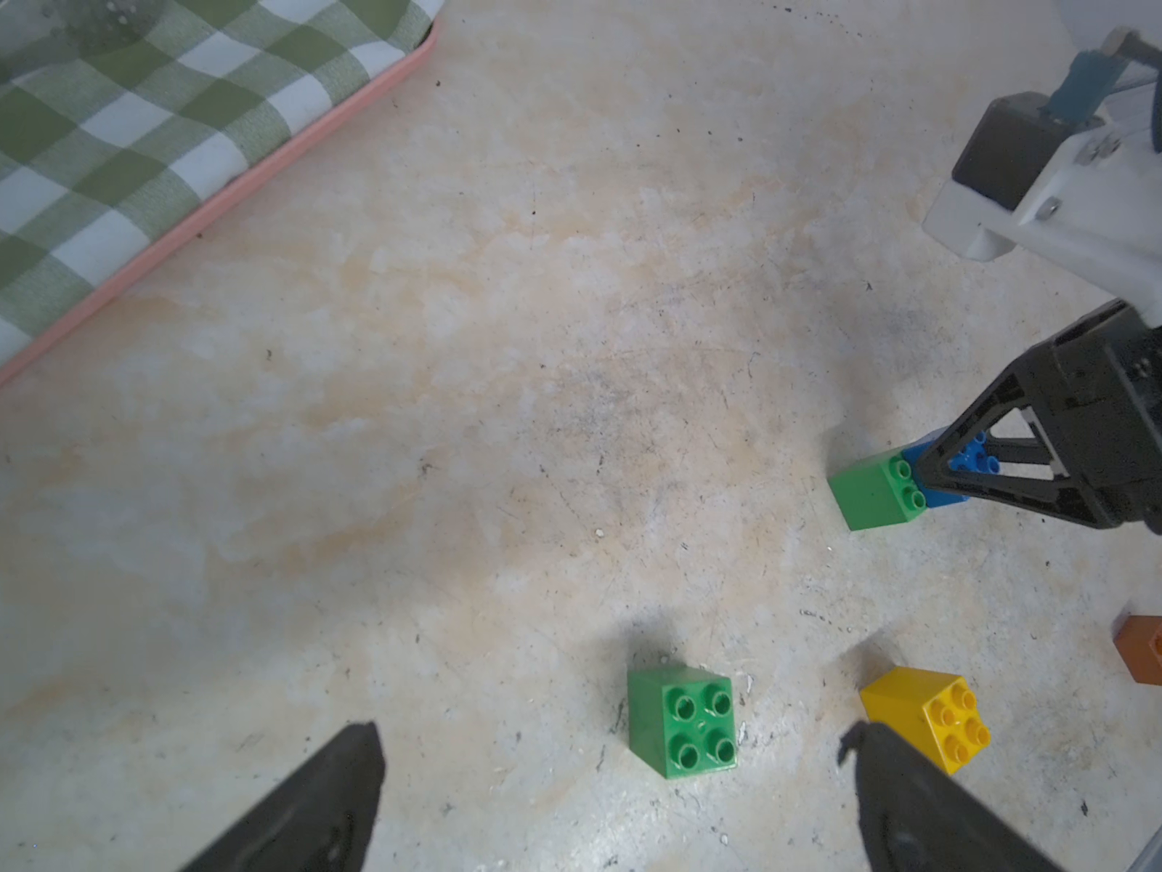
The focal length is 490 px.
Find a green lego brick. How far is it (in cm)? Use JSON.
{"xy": [683, 743], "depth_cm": 18.4}
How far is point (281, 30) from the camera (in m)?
0.218
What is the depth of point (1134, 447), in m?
0.165
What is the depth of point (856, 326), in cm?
31.7
